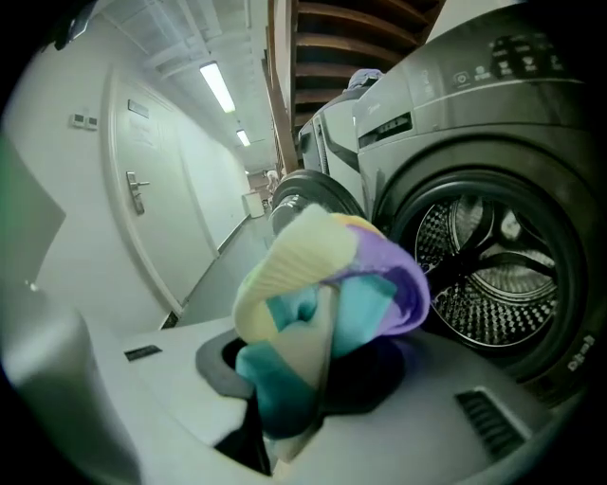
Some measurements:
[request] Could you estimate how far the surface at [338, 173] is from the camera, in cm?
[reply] 65.3 cm
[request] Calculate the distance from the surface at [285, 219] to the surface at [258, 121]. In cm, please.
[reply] 367.1 cm
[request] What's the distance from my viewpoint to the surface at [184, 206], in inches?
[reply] 49.2 in
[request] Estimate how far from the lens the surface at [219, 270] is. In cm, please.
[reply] 142.4 cm
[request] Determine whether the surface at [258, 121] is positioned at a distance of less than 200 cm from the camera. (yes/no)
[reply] No
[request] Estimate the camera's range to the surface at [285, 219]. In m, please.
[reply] 0.460 m
